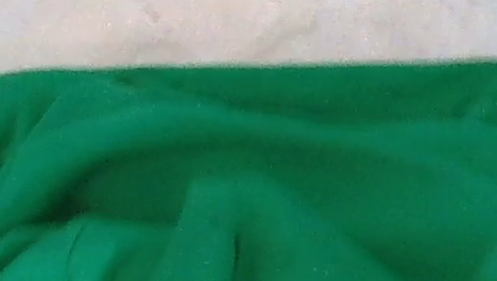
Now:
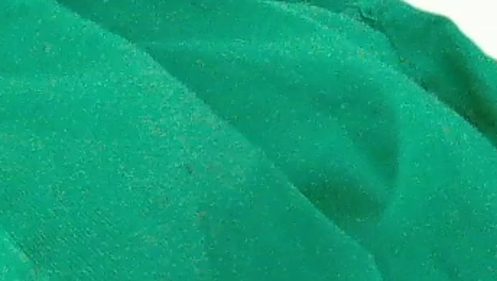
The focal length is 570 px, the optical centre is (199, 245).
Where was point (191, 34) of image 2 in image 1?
[303, 204]
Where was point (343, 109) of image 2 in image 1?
[493, 279]
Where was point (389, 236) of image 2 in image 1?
out of view
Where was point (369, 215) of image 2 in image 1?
out of view
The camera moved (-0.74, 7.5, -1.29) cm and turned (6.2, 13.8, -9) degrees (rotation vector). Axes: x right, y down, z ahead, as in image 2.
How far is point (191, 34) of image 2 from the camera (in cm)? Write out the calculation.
Match in image 1: (303, 204)
Lens distortion: small
Without the rotation = (303, 204) rotated by (-6.2, -13.8, 9) degrees = (165, 272)
Parallax in y = 272 - 34 = 238 px
Pixels from centre = 272 - 245 = 27 px
Depth = (focal length * move down - pixels from centre * move ahead) / parallax = (570 * 7.5 - 27 * (-1.29)) / 238 = (4275 - (-34.83)) / 238 = 4309.83 / 238 = 18.1 cm
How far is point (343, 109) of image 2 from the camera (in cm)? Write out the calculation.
Match in image 1: (493, 279)
Lens distortion: small
Without the rotation = (493, 279) rotated by (-6.2, -13.8, 9) degrees = (327, 368)
Parallax in y = 368 - 109 = 259 px
Pixels from centre = 368 - 245 = 123 px
Depth = (focal length * move down - pixels from centre * move ahead) / parallax = (570 * 7.5 - 123 * (-1.29)) / 259 = (4275 - (-158.67)) / 259 = 4433.67 / 259 = 17.1 cm
